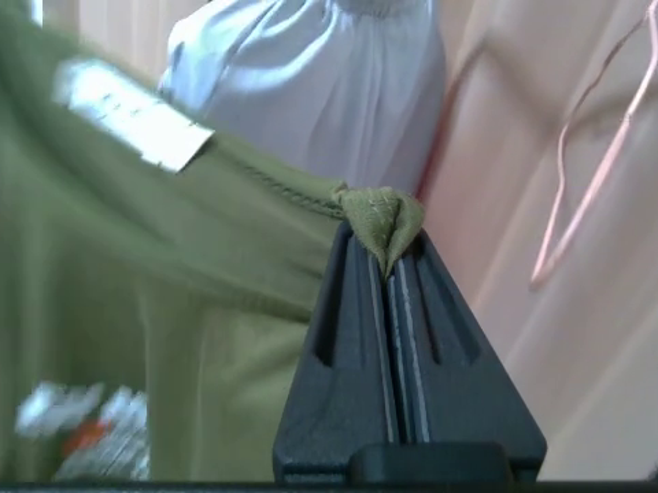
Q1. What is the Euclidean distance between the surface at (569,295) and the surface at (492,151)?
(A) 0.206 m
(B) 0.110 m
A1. A

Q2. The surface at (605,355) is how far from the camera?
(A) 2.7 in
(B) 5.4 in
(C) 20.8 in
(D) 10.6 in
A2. C

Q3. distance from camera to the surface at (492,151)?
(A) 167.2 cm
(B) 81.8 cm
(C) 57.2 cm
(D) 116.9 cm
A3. C

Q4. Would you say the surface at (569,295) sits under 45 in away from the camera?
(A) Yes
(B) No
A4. A

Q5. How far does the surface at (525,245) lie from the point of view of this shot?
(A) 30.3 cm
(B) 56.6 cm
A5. B

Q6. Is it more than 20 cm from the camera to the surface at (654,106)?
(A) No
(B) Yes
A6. B

